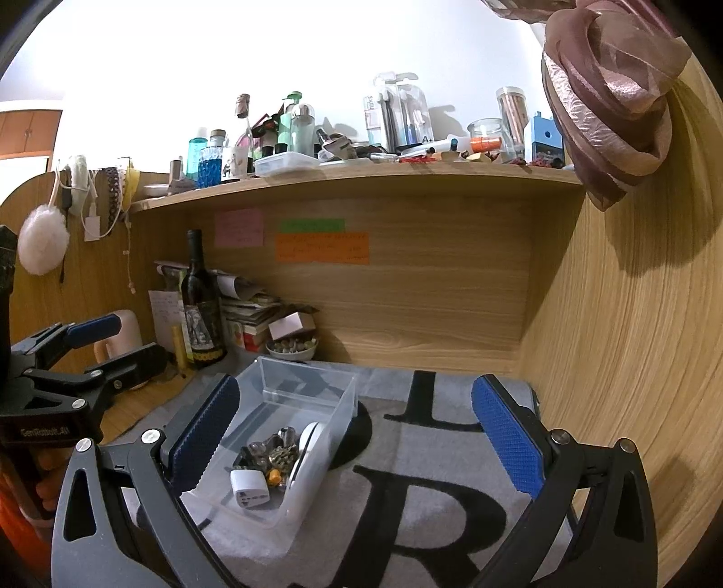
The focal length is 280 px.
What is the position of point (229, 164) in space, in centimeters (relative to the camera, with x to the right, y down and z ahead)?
(-19.2, -20.8, 36.1)

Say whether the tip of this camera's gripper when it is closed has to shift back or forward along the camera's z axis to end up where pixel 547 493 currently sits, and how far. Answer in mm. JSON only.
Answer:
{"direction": "back", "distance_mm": 86}

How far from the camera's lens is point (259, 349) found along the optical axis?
0.531m

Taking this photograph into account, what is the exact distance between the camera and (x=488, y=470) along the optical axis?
0.869 ft

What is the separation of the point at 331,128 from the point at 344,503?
2.064ft

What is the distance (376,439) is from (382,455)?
3.2cm

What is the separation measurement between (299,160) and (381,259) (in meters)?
0.276

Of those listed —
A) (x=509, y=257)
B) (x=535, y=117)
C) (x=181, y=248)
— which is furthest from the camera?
(x=181, y=248)

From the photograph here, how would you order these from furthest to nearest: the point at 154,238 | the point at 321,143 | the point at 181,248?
1. the point at 181,248
2. the point at 154,238
3. the point at 321,143

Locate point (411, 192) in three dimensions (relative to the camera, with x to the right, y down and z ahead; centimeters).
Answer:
(9.0, -17.1, 41.4)

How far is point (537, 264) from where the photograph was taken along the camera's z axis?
1.322 ft

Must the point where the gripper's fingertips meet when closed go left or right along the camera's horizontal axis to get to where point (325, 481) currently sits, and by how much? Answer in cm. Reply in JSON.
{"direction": "left", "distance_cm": 3.4}

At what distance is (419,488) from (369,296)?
370mm

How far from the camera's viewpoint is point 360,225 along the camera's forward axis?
1.708 ft

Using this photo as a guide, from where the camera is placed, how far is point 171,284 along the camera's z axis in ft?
1.763

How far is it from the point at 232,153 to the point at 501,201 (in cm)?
46.1

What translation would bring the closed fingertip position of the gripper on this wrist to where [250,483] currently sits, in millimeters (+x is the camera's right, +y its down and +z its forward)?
(-106, 147, 94)

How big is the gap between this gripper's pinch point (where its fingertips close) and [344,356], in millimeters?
475

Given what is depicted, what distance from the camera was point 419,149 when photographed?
29.9 centimetres

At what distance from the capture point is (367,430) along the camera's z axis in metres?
0.362

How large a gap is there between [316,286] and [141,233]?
0.416 metres

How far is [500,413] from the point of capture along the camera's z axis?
0.277 ft

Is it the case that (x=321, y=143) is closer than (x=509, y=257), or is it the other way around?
(x=321, y=143)

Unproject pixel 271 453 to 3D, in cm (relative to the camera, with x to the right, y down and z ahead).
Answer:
(-9.2, 17.0, 26.7)

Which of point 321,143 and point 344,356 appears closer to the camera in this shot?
point 321,143

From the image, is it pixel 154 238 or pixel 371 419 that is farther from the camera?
pixel 154 238

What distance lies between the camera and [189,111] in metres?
0.570
